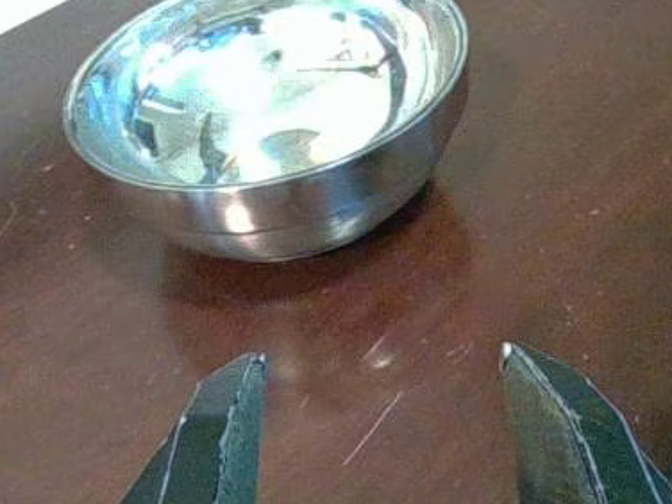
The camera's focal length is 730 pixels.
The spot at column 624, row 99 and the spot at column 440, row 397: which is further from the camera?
spot at column 624, row 99

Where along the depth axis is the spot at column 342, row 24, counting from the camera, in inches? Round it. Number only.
13

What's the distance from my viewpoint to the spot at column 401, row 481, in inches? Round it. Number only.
9

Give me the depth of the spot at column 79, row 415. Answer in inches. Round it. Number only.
10

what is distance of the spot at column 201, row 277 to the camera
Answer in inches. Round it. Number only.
12

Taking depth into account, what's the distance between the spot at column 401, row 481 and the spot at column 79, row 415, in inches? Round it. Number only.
5

